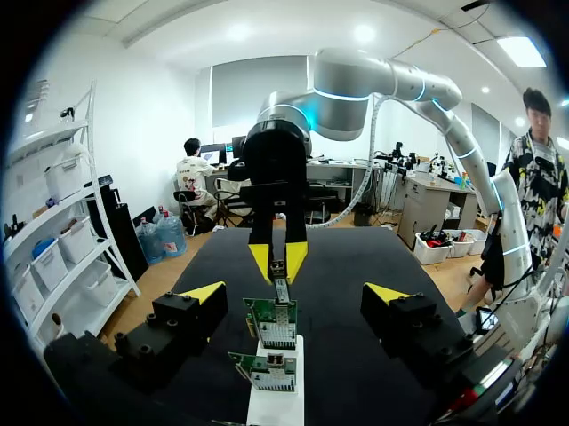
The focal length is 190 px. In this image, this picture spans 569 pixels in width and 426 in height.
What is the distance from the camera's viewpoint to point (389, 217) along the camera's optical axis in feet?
8.51

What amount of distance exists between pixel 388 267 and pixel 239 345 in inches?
16.50

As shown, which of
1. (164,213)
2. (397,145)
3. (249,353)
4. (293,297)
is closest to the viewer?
(249,353)

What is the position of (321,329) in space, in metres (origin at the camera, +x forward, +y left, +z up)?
(0.307, -0.053, -0.215)

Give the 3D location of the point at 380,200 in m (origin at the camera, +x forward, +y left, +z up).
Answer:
(2.695, -1.366, 0.265)

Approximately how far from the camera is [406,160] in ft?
5.80

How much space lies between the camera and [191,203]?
2.02m

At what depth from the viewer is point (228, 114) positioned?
2.68 metres

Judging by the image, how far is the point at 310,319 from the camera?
331 mm

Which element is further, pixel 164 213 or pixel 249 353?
pixel 164 213

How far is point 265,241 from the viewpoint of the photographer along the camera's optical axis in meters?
0.21

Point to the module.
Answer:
[280,269]

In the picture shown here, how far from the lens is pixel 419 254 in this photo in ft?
5.18

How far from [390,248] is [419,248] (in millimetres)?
1437

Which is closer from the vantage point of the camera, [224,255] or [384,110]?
[224,255]

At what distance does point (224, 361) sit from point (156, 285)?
157.6 cm

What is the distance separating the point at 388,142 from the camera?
8.582ft

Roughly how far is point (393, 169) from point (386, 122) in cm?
104.9
